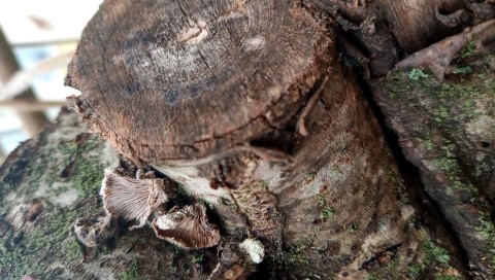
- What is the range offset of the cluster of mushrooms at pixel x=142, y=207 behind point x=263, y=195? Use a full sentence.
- The depth of the cluster of mushrooms at pixel x=142, y=207 minus the depth of point x=263, y=195 comes out to 2.7 cm.
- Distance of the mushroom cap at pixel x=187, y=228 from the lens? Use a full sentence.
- The mushroom cap at pixel x=187, y=228 has a depth from the camera of 19.1 cm.
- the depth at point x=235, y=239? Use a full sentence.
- In this image, the depth of point x=235, y=239 is roughly 19.2 cm.
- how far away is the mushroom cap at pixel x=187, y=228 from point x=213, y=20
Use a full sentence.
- A string stretched from point x=213, y=20 to the mushroom cap at pixel x=187, y=228 would measure 5.2 cm.
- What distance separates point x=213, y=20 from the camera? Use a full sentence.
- The distance between the lens and point x=213, y=20 is 17.9 cm.
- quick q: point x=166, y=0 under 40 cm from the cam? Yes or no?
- yes
